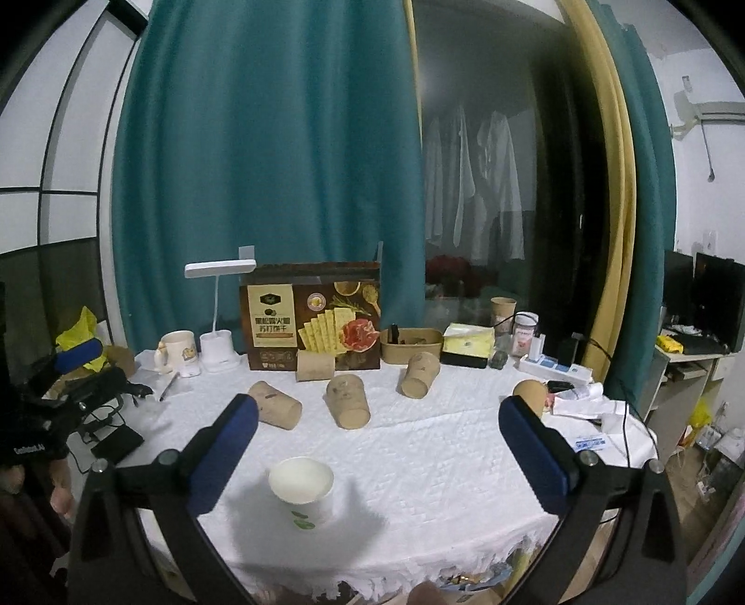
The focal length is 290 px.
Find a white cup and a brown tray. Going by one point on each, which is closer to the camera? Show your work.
White cup: at (301, 481), depth ≈ 25.6 cm
Brown tray: at (394, 353), depth ≈ 70.4 cm
Compare the depths: 25.6 < 70.4
Closer to the camera: white cup
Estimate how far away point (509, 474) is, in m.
0.336
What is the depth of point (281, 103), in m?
0.560
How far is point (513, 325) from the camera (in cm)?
70.8
